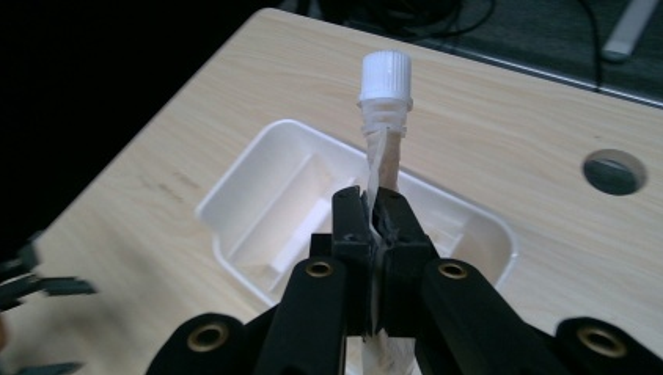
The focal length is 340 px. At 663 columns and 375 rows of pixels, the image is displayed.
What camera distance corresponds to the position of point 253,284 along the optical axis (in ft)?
0.978

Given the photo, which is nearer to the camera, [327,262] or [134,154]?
[327,262]

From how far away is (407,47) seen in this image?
44.7cm

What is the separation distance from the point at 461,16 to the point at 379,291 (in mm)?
1415

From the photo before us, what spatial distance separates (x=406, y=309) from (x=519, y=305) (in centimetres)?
25.9

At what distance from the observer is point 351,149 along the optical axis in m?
0.283

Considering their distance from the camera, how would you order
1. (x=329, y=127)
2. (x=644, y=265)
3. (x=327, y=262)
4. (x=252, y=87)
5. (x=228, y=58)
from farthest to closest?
(x=228, y=58)
(x=252, y=87)
(x=329, y=127)
(x=644, y=265)
(x=327, y=262)

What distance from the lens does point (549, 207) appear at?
312 mm

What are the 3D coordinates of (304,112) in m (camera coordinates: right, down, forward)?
(-0.036, -0.098, 0.443)

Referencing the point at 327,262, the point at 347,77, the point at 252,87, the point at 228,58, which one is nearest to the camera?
the point at 327,262

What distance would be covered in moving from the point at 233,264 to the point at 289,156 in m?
0.116

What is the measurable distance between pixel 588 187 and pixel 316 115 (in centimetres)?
29.7

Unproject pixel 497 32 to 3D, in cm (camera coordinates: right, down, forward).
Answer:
(57.3, -53.9, 117.6)

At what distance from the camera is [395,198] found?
101 millimetres

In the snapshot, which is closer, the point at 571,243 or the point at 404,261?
the point at 404,261

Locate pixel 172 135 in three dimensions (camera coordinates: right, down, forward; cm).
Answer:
(-22.9, -7.5, 48.9)

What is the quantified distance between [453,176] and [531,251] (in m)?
0.099

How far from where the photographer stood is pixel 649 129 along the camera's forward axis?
12.59 inches

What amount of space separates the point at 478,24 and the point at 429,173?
110.6 centimetres

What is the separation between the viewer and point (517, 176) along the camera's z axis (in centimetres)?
33.2

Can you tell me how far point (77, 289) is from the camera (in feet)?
1.011

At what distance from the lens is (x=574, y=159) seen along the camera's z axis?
0.326 meters

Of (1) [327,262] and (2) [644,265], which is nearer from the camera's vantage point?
(1) [327,262]
